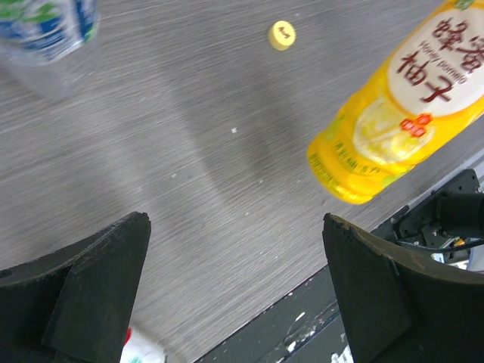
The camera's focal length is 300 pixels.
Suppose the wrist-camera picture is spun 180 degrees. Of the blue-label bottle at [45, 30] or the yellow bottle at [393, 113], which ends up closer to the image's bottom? the blue-label bottle
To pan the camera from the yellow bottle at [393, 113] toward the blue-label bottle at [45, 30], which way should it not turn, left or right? right
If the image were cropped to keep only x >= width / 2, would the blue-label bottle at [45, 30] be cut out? yes
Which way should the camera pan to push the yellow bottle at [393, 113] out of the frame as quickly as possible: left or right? left
